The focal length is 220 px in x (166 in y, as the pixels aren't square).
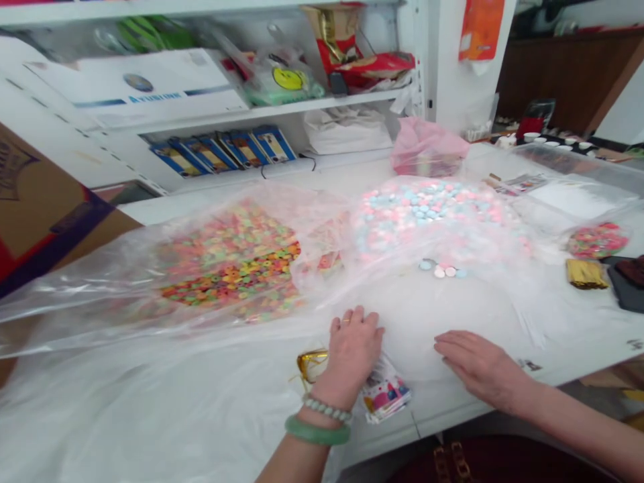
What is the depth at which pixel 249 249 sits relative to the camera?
1.946 ft

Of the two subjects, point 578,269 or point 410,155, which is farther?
point 410,155

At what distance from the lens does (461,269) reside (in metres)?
0.403

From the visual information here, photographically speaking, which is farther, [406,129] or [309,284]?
[406,129]

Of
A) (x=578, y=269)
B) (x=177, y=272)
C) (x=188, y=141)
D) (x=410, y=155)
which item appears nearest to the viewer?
(x=578, y=269)

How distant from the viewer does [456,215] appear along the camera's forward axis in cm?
45.8

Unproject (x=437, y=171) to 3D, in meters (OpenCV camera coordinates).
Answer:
(0.417, -0.352, 0.717)

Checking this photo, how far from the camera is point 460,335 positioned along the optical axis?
10.51 inches

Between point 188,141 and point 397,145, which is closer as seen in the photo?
point 397,145

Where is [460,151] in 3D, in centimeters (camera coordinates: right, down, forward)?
(44.8, -41.2, 61.8)

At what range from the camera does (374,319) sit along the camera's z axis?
376 mm

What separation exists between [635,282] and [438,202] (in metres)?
0.476

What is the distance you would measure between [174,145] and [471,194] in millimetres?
1283

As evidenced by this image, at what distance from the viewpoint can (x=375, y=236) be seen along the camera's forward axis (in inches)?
20.75

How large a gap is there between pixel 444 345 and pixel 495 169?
71.2 centimetres

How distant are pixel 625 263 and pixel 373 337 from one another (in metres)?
0.560

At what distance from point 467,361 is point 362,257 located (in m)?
0.354

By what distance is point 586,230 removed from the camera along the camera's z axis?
299 millimetres

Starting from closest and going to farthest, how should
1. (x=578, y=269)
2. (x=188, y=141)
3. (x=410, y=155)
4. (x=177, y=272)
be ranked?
(x=578, y=269), (x=177, y=272), (x=410, y=155), (x=188, y=141)

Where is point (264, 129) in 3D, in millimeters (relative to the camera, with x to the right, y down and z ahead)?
(-252, -721, 1213)

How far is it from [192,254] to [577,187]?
1030 millimetres

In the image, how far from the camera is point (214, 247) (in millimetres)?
594

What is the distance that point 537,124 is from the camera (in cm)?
85.2
